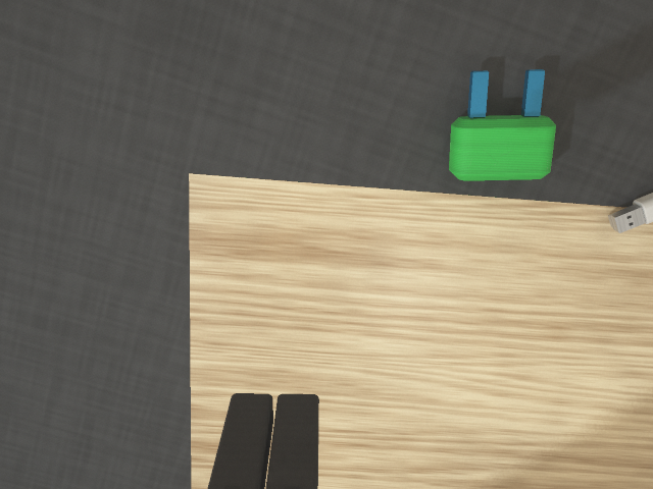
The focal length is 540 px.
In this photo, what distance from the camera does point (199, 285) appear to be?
0.838 feet

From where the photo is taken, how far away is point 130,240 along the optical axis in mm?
248

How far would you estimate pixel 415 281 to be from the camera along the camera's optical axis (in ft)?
0.836

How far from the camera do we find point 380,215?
24.4 centimetres

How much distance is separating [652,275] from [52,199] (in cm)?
27.8

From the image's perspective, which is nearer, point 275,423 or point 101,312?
point 275,423

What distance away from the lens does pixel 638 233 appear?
24.7 centimetres

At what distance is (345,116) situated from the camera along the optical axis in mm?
229

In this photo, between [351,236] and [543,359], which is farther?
[543,359]

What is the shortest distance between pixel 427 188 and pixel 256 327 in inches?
4.13

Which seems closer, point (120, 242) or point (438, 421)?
point (120, 242)

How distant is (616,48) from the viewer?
0.721 feet

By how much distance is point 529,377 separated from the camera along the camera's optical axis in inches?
10.75

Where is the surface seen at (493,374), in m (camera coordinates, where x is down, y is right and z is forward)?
(0.066, 0.084, 0.272)

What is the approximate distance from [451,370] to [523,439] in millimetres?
60

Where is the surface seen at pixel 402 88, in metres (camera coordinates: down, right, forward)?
(-0.065, 0.032, 0.225)

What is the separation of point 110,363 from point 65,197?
0.283ft
